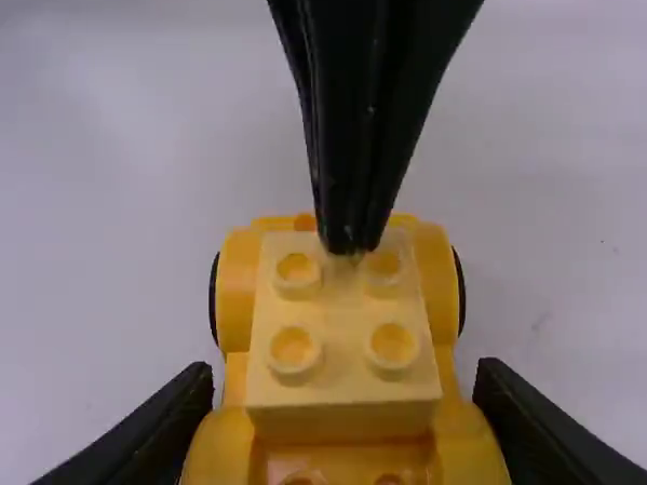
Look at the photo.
What's the distance between the gripper's fingertips and the pale yellow block at 346,335? (Unit: m) The gap is 0.024 m.
